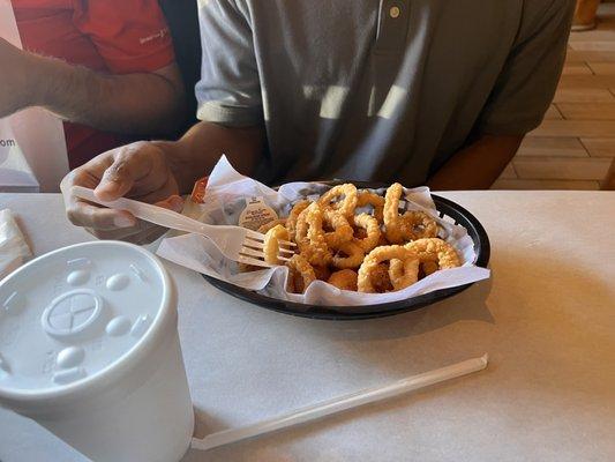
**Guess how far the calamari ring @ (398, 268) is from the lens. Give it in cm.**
The calamari ring @ (398, 268) sits about 63.8 centimeters away.

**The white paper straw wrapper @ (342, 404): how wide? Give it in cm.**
0.8 centimeters

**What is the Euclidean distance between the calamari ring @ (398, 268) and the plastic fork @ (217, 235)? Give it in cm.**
They're about 14.3 centimeters apart.

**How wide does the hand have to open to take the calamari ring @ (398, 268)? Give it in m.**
I'd put it at 0.045 meters.

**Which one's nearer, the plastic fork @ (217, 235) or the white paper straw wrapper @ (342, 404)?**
The closer one is the white paper straw wrapper.

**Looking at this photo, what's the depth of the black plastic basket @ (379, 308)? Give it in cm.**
59.9 centimeters or so.

